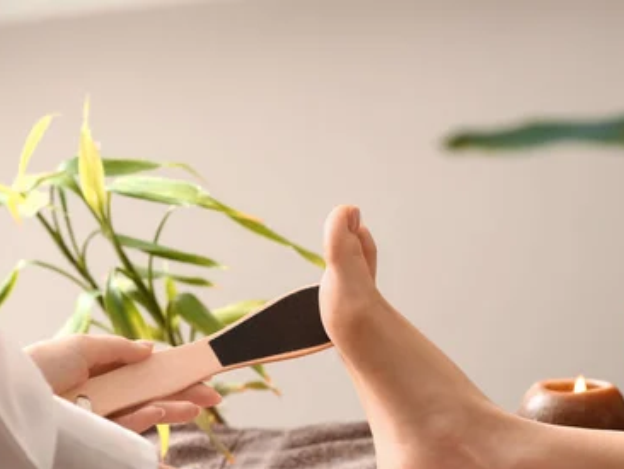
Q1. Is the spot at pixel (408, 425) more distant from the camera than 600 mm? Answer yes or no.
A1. Yes

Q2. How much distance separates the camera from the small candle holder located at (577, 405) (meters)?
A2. ~1.400 m

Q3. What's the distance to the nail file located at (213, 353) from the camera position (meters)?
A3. ~1.301 m

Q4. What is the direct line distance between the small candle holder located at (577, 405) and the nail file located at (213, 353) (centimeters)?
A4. ~26.0 cm

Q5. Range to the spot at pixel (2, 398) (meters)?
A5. ~1.054 m

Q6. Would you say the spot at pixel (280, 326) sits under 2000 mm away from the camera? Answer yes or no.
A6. Yes

